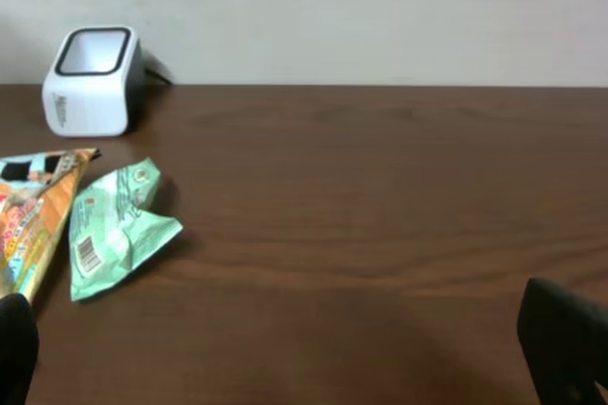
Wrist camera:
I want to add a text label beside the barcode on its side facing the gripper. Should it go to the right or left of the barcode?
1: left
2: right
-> 2
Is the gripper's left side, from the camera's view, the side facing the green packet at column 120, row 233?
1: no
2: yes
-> 2
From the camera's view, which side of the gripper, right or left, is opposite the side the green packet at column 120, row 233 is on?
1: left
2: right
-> 2
